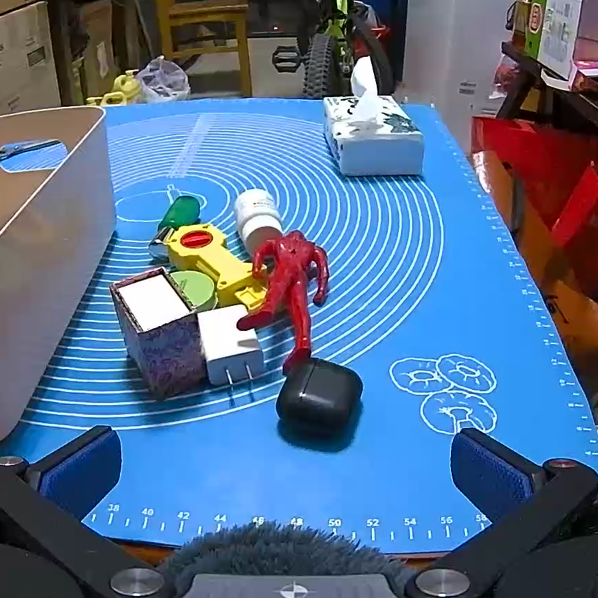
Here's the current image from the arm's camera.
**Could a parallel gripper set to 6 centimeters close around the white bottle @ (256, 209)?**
Yes.

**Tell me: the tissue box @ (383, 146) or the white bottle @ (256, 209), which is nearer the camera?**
white bottle

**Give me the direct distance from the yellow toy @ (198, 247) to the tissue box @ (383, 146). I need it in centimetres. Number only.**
24.8

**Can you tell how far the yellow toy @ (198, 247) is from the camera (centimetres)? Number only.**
40.9

